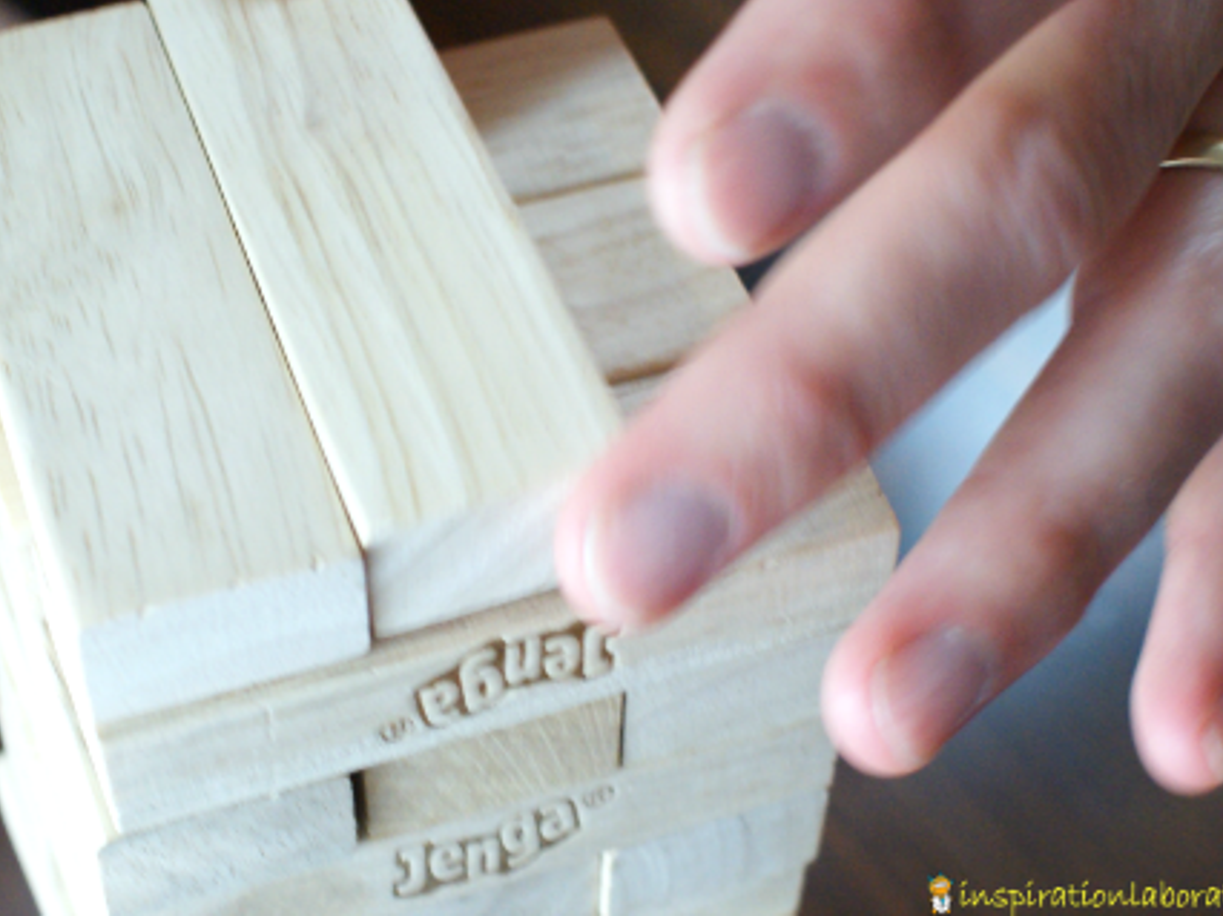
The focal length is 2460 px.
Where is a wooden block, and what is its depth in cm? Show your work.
Pixel: (478, 644)
Endpoints: (110, 788), (891, 558)
Span in pixels = √((891 − 110)² + (788 − 558)²) = 814 px
Physical span ≈ 6.8 cm
Depth = focal length × physical span / span in pixels = 2460 × 6.8 / 814 = 20.6 cm
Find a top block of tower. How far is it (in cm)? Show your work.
Pixel: (251, 328)
Endpoints: (136, 7), (366, 650)
Span in pixels = √((366 − 136)² + (650 − 7)²) = 683 px
Physical span ≈ 5.7 cm
Depth = focal length × physical span / span in pixels = 2460 × 5.7 / 683 = 20.5 cm
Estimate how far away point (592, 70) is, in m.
0.247
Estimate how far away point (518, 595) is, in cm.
20.5
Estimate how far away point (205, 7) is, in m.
0.231
